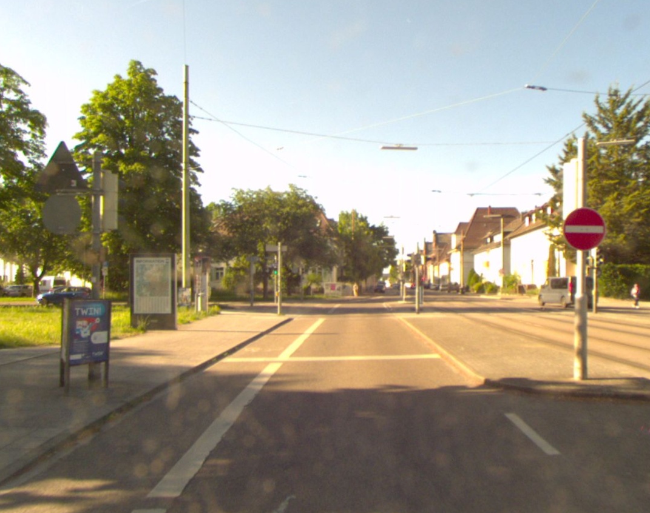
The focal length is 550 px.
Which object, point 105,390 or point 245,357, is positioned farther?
point 245,357

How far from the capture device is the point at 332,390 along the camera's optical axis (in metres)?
8.48

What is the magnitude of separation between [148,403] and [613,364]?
8.38m

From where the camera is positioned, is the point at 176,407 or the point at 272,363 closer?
the point at 176,407

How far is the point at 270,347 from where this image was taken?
1425 centimetres

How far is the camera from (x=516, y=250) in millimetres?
69469

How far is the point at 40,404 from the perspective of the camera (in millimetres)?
7499

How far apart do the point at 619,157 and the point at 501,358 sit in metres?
41.2

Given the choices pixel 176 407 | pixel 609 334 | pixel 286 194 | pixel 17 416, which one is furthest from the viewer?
pixel 286 194

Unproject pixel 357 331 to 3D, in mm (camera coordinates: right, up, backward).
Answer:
(1146, -2563, -18296)

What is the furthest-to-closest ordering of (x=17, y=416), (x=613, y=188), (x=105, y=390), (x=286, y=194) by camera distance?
(x=286, y=194) → (x=613, y=188) → (x=105, y=390) → (x=17, y=416)

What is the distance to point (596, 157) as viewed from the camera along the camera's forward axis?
43.1 meters

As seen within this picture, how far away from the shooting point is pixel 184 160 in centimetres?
3081

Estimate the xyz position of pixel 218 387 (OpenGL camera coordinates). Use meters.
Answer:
(-1.70, -2.13, -8.91)

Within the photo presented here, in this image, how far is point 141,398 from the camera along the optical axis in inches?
313

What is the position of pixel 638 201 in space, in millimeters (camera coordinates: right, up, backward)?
(24024, 4129, -41160)

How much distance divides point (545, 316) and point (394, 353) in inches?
554

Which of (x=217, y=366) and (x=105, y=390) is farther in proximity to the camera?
(x=217, y=366)

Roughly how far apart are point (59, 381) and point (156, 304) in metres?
8.23

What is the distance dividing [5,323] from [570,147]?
142 feet

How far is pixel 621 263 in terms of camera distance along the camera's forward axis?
144 ft

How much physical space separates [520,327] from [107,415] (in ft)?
49.3

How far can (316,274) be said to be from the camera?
61.4 m
